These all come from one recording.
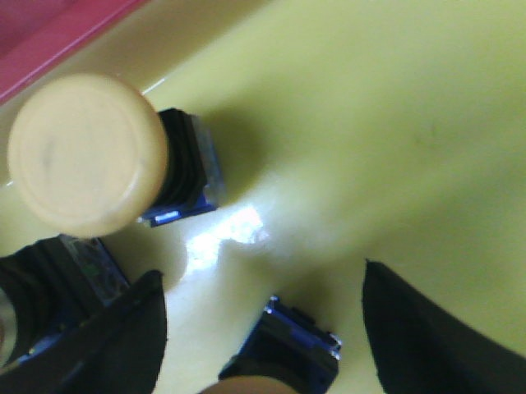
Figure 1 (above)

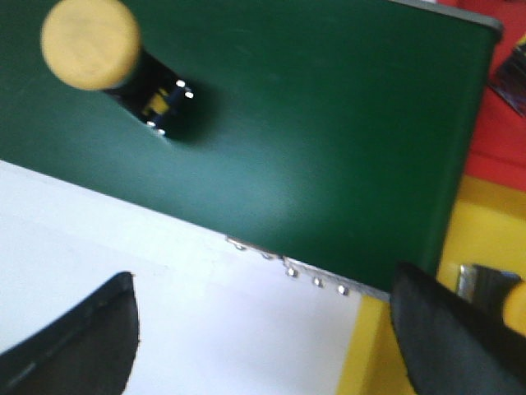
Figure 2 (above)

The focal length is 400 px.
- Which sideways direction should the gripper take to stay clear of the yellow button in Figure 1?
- Right.
